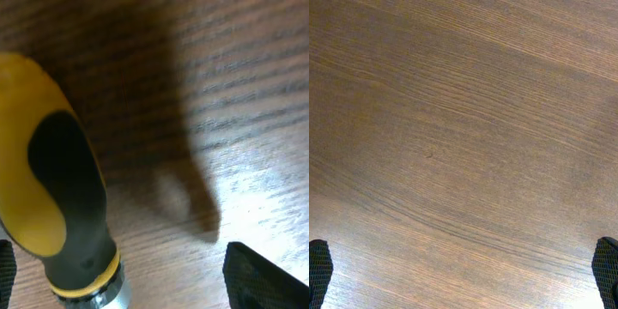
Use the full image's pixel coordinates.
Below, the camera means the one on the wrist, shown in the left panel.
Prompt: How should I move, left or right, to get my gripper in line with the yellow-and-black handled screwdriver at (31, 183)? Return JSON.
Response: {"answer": "left"}

